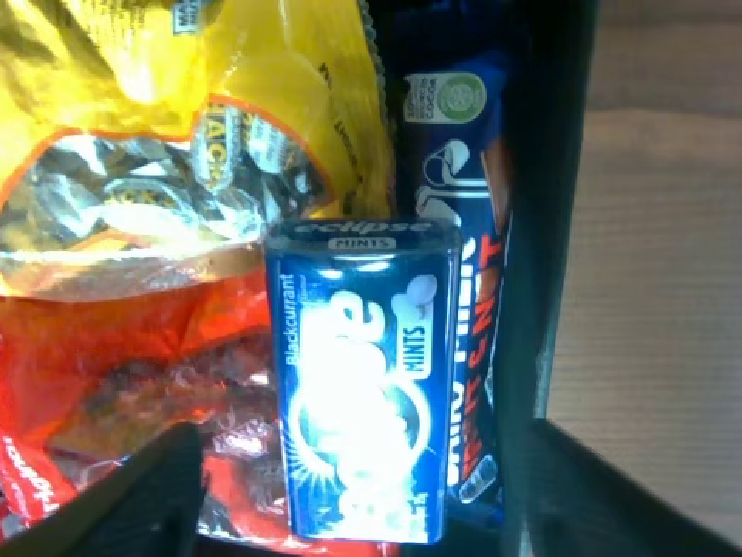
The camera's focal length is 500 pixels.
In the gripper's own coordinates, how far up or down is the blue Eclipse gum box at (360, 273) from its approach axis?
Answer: up: 30 millimetres
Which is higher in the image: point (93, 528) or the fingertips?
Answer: the fingertips
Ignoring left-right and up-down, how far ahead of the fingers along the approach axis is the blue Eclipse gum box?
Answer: 19 millimetres
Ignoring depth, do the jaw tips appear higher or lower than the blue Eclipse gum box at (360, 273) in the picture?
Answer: lower
